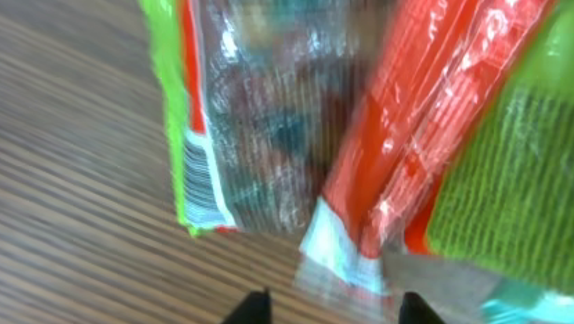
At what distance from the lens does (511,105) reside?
93 millimetres

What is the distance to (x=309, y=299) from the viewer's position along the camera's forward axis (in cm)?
18.7

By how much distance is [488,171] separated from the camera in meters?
0.102

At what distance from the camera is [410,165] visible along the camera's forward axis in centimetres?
10.4

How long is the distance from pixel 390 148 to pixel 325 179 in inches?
1.35

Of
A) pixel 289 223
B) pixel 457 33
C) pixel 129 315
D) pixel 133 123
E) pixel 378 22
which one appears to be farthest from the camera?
pixel 129 315

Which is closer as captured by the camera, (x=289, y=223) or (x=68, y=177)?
(x=289, y=223)

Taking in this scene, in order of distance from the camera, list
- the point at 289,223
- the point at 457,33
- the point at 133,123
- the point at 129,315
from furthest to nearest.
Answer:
the point at 129,315 > the point at 133,123 > the point at 289,223 > the point at 457,33

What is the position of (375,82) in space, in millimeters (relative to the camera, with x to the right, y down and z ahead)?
(21, -18, 102)

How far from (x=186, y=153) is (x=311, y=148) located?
0.040 m

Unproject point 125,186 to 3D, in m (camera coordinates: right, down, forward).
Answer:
(-0.062, 0.009, 0.181)

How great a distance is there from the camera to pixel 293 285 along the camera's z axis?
0.185 meters

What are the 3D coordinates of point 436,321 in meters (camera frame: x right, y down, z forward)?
(0.026, 0.027, 0.075)

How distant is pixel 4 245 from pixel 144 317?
6.7cm

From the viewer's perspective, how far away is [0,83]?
0.174 m

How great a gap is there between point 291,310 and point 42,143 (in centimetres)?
11.8

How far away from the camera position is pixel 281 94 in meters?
0.125

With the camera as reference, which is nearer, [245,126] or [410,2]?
[410,2]

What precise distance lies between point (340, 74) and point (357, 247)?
0.153 feet

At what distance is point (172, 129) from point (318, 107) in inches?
2.41

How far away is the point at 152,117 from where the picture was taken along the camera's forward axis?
6.55 inches

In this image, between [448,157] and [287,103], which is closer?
[448,157]

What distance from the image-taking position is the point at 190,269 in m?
0.192
